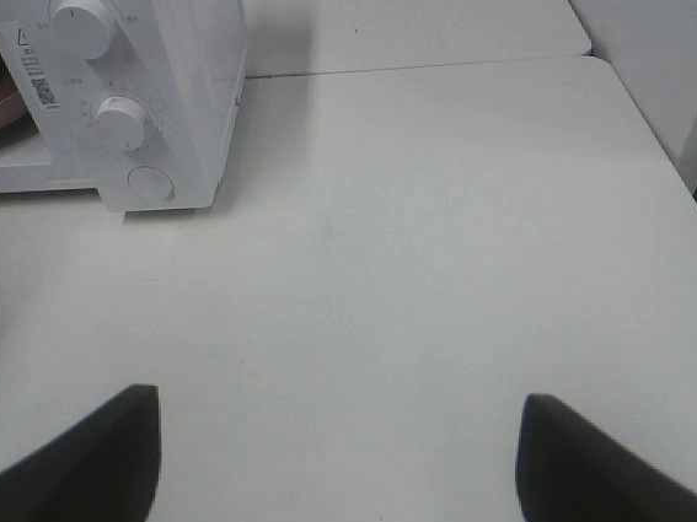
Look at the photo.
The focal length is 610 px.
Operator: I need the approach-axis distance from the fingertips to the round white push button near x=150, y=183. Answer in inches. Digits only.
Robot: 15.9
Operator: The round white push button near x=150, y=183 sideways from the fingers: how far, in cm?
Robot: left: 15.3
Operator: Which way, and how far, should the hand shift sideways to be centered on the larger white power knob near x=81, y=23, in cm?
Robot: left: 16.2
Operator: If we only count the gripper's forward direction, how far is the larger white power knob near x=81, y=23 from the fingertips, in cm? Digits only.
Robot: 32.9
